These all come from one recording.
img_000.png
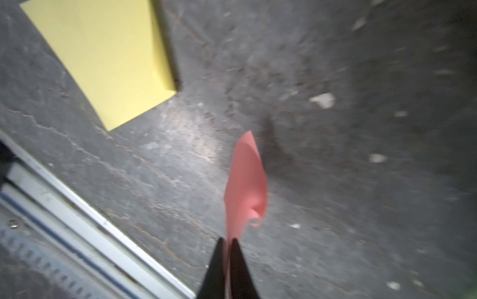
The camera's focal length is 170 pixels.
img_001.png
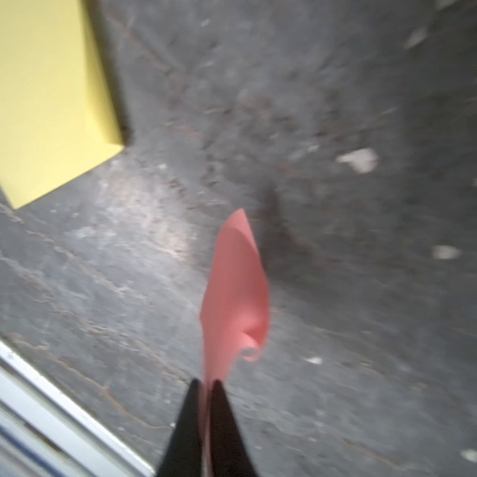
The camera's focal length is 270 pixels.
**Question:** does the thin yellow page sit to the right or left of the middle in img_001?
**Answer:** left

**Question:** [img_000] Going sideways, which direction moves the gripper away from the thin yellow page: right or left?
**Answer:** right

